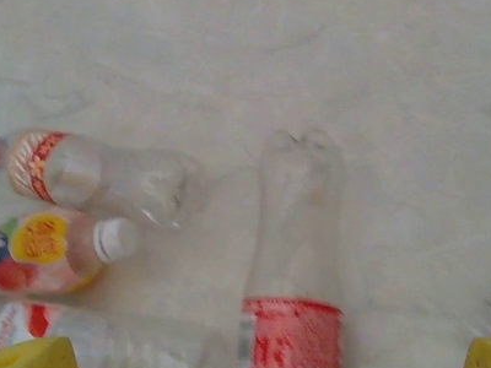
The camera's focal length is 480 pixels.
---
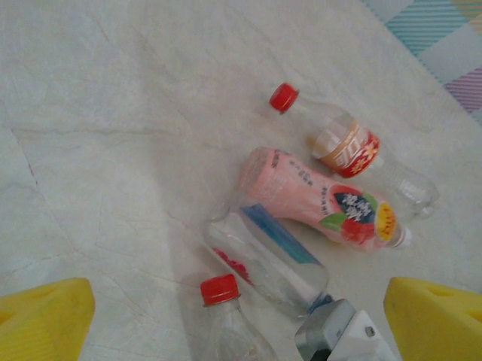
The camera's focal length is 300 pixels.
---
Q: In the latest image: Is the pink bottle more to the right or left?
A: right
